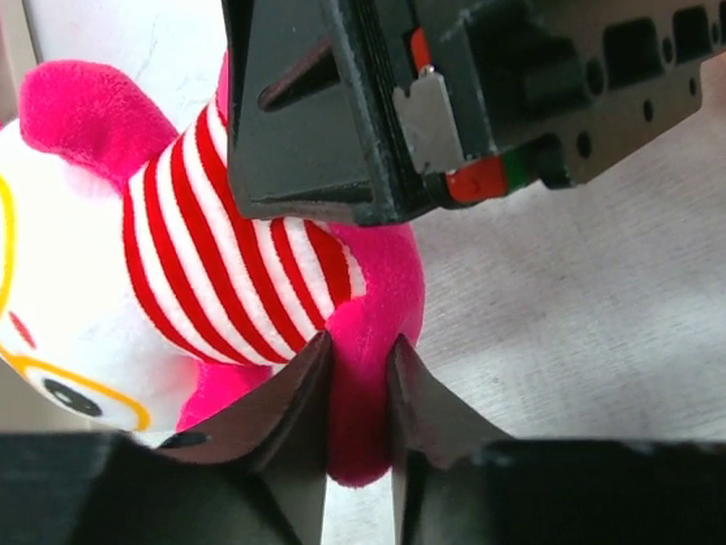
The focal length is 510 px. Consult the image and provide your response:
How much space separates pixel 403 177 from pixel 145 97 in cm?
12.0

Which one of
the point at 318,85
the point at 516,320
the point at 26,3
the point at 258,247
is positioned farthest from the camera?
the point at 26,3

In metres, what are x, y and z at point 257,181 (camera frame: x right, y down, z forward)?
(-0.024, -0.021, 0.118)

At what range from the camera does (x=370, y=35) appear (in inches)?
2.35

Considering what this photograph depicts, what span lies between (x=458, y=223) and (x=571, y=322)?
0.247 feet

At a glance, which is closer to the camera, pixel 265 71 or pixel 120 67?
pixel 265 71

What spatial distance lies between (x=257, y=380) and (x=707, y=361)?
0.187 meters

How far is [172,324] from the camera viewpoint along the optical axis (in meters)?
0.154

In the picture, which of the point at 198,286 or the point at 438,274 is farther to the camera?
the point at 438,274

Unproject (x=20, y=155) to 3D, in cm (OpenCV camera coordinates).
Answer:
(-10.2, -3.5, 15.5)

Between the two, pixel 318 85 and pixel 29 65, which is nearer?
pixel 318 85

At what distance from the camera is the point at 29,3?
18.24 inches

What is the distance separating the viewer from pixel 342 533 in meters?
0.286

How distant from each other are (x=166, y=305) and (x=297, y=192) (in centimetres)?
6.6

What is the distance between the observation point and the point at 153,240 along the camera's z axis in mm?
145

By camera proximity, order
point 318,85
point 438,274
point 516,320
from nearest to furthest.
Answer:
point 318,85, point 516,320, point 438,274

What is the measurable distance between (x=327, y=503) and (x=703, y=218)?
242 millimetres

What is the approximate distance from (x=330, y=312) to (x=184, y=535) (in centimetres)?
9.3

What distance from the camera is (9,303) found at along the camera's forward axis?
0.528 feet

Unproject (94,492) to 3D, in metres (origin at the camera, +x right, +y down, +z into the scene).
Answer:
(-0.017, 0.014, 0.032)

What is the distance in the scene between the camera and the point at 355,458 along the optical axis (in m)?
0.120

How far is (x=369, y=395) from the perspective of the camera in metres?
0.122

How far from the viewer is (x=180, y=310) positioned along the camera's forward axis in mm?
150
